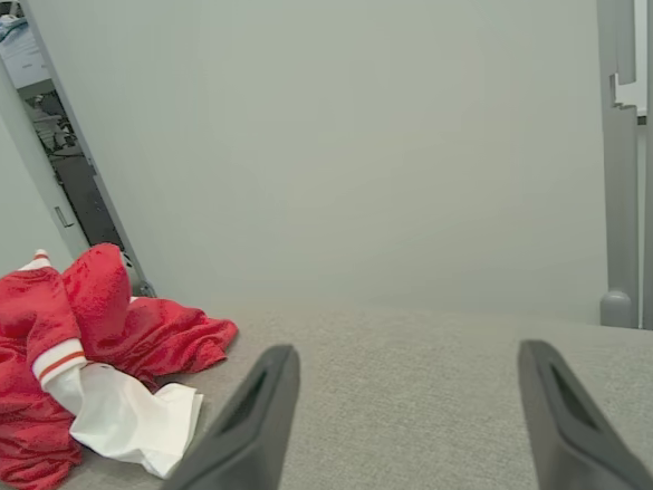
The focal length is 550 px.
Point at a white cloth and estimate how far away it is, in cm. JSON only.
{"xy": [134, 423], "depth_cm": 35.9}
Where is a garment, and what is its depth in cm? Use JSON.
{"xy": [64, 320], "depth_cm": 34.7}
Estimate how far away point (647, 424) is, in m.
0.297
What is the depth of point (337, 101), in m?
0.787
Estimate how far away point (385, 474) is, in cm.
30.4
